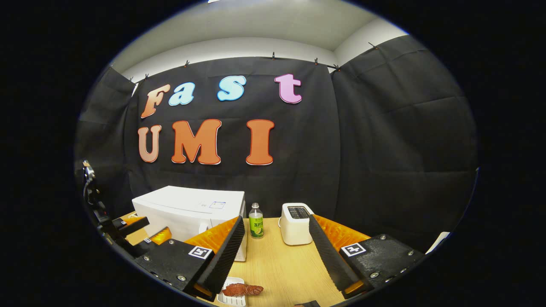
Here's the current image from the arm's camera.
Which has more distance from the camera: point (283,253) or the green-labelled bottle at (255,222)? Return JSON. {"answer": "green-labelled bottle at (255,222)"}
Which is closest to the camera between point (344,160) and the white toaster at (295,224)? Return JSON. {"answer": "white toaster at (295,224)"}
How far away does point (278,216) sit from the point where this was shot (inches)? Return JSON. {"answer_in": 31.4}
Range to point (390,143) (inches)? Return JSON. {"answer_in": 21.2}
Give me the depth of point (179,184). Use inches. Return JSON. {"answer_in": 28.6}
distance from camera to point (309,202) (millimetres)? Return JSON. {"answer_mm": 828}
